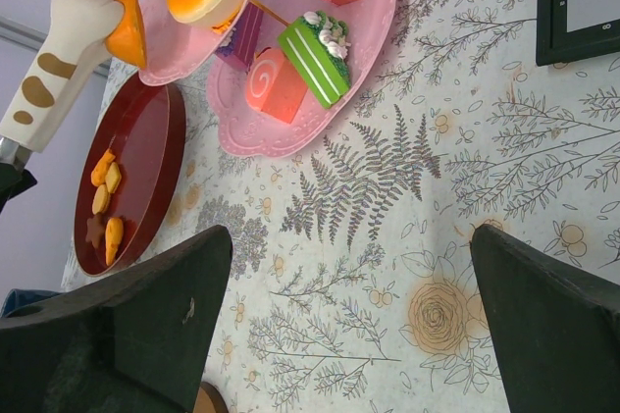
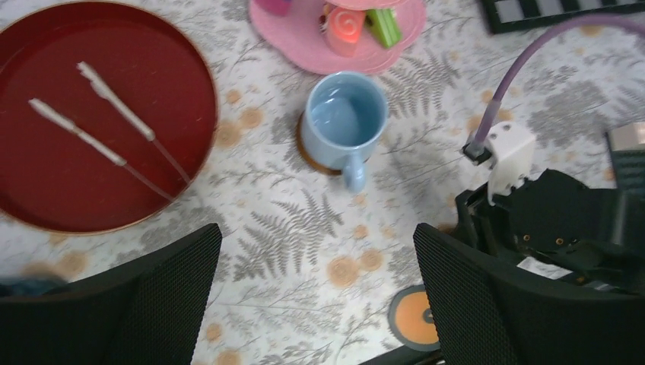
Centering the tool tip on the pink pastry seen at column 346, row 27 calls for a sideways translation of 33mm right.
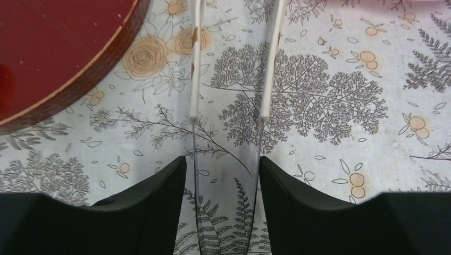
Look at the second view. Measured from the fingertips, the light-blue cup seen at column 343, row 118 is 314mm away.
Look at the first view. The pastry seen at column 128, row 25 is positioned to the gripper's left.
